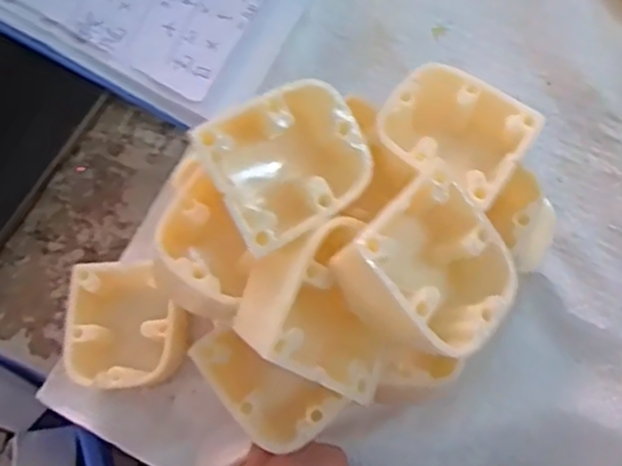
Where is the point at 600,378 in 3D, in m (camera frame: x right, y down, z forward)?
(0.141, 0.067, 0.333)

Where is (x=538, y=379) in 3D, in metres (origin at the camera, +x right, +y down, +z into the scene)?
(0.111, 0.068, 0.335)

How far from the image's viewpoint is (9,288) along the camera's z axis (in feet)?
1.222

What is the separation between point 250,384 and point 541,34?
0.240 metres

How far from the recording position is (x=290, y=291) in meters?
0.236

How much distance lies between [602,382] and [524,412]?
0.041m

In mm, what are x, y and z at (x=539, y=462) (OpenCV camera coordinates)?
(110, 104, 335)

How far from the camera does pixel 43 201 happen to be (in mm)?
374

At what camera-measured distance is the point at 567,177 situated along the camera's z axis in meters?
0.350

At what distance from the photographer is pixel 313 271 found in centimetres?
23.7

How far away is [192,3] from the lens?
35.4cm

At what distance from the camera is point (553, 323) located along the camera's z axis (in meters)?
0.340

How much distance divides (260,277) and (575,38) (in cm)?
22.9

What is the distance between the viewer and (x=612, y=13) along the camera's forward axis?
0.358 meters

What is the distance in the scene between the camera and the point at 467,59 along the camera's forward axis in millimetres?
362
